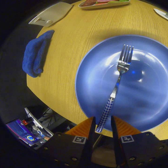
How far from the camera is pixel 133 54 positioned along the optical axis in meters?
0.104

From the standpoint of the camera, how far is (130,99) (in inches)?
4.71

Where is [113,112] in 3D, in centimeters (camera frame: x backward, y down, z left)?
(-13.5, 6.7, -5.8)

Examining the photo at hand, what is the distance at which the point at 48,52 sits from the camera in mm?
233

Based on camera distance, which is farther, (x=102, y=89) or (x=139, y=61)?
(x=102, y=89)

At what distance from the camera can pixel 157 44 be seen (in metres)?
0.063

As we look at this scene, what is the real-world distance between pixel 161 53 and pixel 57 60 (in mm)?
252

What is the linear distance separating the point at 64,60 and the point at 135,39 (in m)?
0.171

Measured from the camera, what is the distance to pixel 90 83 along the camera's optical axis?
0.480 ft

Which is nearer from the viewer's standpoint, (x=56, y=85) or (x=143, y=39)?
(x=143, y=39)

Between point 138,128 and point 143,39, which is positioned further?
point 138,128

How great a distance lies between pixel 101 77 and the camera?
0.137 meters

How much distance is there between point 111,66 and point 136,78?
53mm

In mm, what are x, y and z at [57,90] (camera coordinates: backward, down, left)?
(-229, 21, 84)

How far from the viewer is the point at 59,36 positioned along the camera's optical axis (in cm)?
19.8

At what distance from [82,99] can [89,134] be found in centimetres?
7.5

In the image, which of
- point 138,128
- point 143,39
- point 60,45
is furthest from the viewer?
point 60,45

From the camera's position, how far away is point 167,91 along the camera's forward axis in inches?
2.97

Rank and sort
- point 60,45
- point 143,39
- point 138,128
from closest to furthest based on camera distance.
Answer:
point 143,39 < point 138,128 < point 60,45

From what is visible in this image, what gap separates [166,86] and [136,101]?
71 millimetres

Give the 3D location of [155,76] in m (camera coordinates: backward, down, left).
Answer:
(-0.090, -0.019, -0.121)

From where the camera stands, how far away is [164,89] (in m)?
0.080

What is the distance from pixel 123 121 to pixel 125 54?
5.11 inches
